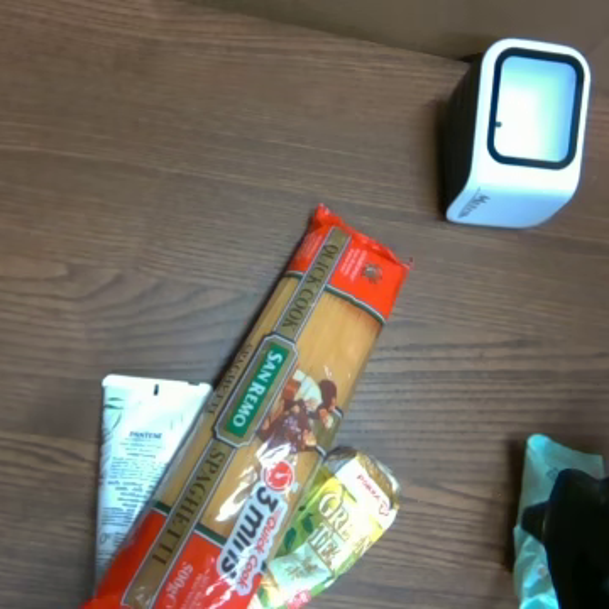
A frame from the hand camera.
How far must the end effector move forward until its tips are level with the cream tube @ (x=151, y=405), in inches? roughly 9.2 in
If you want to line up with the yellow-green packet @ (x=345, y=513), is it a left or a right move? right
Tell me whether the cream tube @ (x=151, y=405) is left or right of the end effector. left
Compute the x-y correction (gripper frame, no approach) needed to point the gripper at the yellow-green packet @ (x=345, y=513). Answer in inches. right: 2.4 in, down: 7.7 in
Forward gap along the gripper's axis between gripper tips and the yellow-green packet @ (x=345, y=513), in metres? roughly 0.181 m
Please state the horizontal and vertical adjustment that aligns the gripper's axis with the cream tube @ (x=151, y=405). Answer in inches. left: 2.6 in, down: 5.9 in
